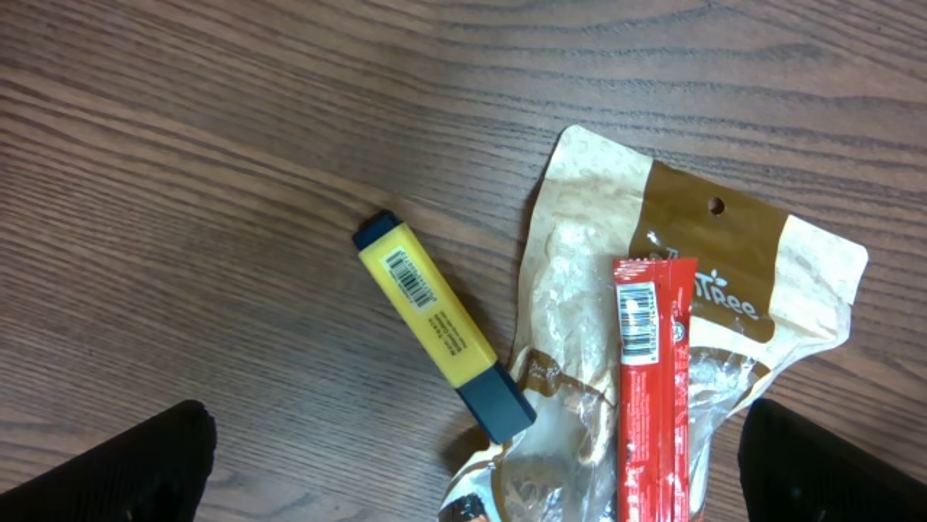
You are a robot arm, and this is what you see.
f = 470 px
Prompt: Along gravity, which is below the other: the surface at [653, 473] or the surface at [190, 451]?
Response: The surface at [653, 473].

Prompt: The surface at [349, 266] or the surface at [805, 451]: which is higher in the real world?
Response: The surface at [805, 451].

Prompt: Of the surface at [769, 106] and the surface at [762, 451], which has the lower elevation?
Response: The surface at [769, 106].

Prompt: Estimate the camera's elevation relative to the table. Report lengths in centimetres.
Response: Approx. 21.7 centimetres.

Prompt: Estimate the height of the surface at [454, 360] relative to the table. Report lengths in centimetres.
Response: Approx. 2.1 centimetres.

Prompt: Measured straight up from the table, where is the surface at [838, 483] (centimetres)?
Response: Approx. 15.7 centimetres.

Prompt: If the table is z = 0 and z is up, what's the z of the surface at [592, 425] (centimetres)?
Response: Approx. 3.3 centimetres.

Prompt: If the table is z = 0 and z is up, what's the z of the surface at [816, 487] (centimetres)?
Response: Approx. 15.4 centimetres.

